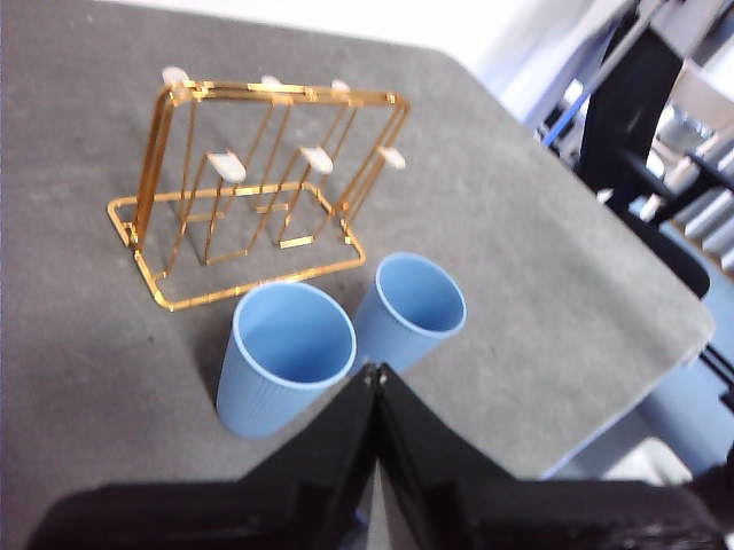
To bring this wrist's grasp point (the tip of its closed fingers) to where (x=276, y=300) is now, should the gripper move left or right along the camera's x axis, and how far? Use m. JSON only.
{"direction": "left", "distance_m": 0.071}

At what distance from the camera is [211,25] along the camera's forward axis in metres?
0.758

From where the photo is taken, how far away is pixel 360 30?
95.1 centimetres

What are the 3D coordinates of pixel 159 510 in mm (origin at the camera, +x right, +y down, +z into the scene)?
(-22, 24, 53)

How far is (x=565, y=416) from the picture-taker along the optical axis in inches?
21.85

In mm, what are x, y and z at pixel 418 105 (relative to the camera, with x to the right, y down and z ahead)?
(73, -292, 895)

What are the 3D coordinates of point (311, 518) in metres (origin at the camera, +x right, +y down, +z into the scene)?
(-0.008, 0.029, 0.063)

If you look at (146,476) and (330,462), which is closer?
(330,462)

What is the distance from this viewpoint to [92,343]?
1.279 ft

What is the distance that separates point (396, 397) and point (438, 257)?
543 mm

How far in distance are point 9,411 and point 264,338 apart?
0.168 m

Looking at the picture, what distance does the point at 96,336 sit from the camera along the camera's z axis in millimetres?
394

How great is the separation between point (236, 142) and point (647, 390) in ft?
1.919

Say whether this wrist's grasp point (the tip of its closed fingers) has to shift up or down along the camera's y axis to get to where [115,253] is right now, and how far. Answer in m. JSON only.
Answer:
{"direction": "up", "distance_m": 0.046}

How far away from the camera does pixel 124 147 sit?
53.0cm

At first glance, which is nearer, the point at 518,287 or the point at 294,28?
the point at 518,287

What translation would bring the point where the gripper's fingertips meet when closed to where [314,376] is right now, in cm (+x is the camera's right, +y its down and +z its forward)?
(-4.5, 4.8, 25.4)

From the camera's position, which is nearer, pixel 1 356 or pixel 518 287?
pixel 1 356

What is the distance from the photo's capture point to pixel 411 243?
640 millimetres

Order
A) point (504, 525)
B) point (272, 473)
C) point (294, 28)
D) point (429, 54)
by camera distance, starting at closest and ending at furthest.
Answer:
point (504, 525) < point (272, 473) < point (294, 28) < point (429, 54)

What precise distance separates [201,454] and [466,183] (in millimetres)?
563

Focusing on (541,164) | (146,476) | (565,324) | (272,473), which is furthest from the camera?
(541,164)

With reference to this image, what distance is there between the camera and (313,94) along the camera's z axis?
0.421 m

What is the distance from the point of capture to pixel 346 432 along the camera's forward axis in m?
0.094

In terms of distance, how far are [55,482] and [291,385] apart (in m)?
0.159

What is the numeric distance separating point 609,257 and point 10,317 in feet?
2.587

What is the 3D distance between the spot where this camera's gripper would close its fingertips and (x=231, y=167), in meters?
0.272
